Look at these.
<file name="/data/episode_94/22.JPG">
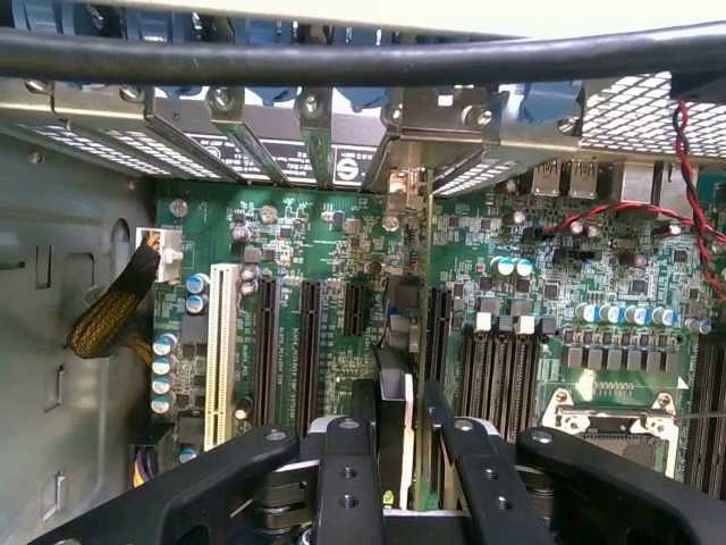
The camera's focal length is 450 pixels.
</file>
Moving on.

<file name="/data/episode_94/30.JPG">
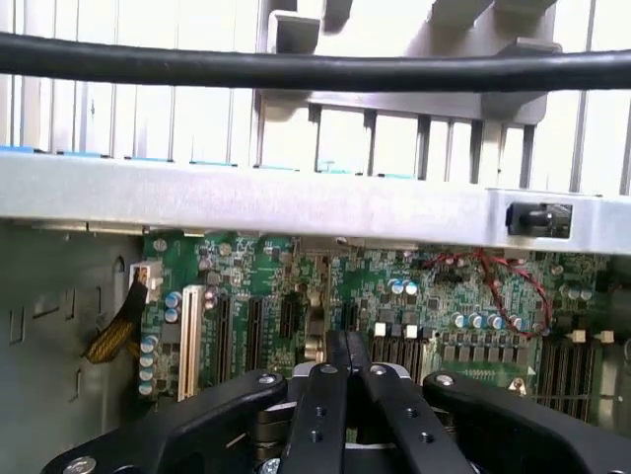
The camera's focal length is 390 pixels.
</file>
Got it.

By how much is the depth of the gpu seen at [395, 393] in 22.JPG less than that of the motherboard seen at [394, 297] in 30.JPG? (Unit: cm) 12.7 centimetres
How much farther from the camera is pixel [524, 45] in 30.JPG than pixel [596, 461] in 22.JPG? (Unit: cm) 14.0 centimetres
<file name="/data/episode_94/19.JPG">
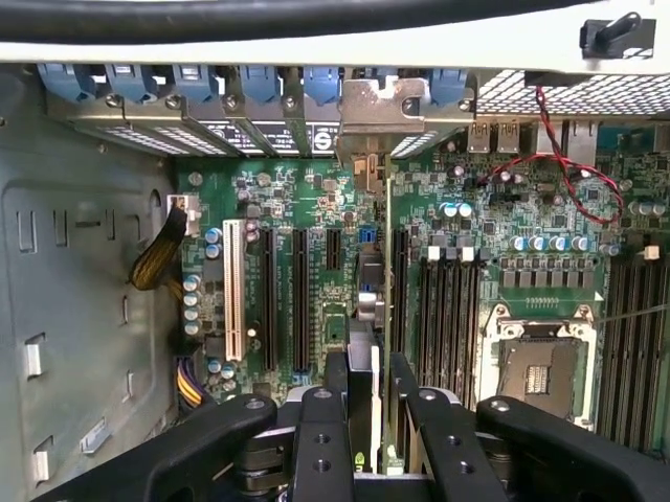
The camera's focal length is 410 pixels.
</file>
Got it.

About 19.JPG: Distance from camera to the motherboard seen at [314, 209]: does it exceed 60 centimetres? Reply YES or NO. NO
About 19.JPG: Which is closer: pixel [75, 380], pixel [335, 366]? Pixel [335, 366]
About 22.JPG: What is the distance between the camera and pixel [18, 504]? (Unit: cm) 13.8 centimetres
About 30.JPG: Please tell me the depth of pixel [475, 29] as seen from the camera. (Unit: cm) 27.0 centimetres
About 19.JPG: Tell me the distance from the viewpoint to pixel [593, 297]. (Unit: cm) 26.6 centimetres
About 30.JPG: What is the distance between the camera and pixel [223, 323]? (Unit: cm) 24.8 centimetres
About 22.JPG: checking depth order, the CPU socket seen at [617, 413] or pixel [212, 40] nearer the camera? Pixel [212, 40]
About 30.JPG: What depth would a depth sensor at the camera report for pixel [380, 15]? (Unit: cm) 26.4 centimetres
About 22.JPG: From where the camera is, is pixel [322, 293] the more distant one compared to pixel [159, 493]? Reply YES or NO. YES
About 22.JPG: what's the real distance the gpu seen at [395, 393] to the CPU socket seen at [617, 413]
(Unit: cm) 15.1 centimetres
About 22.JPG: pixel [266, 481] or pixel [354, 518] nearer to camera Pixel [354, 518]
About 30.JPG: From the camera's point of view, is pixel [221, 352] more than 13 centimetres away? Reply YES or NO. YES
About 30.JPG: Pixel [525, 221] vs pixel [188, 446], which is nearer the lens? Pixel [188, 446]
